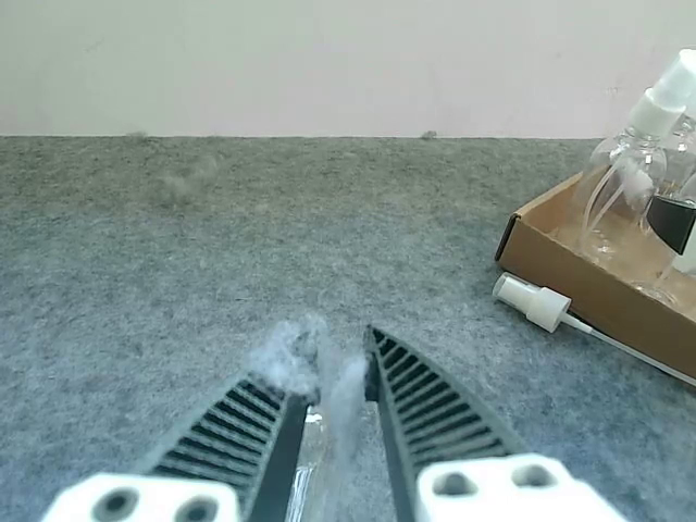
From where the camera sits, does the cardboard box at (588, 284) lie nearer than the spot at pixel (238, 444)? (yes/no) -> no
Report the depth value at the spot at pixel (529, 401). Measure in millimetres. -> I'd estimate 248 millimetres.
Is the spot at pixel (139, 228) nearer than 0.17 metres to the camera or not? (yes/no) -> no
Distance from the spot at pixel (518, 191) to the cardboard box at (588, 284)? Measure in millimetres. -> Roughly 146 millimetres.
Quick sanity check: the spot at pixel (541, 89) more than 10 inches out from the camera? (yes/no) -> yes
